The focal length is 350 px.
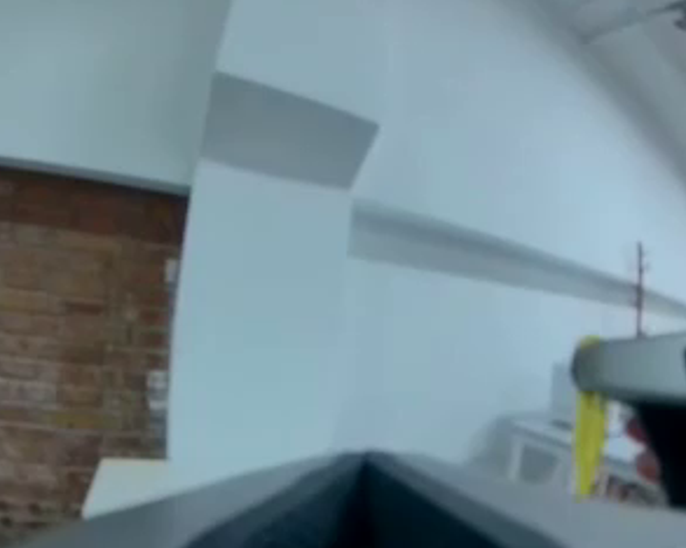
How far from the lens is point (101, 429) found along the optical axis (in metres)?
0.794

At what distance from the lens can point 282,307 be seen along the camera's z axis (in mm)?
841

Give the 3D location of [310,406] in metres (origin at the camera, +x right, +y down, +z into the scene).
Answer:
(-0.084, 0.334, 0.855)

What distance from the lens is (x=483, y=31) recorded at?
4.344 feet

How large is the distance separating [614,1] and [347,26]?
1.994 meters

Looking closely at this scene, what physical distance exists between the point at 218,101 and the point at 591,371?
784 mm

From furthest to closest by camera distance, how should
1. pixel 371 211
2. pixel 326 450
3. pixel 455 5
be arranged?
pixel 455 5 → pixel 371 211 → pixel 326 450

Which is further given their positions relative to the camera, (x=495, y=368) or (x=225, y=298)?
(x=495, y=368)

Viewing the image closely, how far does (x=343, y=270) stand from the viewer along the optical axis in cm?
91.5

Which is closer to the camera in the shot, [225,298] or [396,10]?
[225,298]

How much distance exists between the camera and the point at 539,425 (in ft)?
3.949

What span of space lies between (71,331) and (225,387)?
17.47 inches

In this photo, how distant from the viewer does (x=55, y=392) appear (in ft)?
2.449

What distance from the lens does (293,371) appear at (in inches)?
33.25

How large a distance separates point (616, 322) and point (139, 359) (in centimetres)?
265.8

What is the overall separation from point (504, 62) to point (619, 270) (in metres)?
1.327

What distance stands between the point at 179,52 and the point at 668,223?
347.7 centimetres

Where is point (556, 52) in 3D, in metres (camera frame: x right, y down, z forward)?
(1.186, -1.256, 1.609)

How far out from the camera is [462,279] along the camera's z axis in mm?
1345

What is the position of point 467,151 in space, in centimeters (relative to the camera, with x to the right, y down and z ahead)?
(44.5, -44.6, 119.3)

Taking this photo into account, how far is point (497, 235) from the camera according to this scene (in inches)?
48.34

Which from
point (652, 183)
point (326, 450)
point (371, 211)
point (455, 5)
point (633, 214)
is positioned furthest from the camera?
point (652, 183)
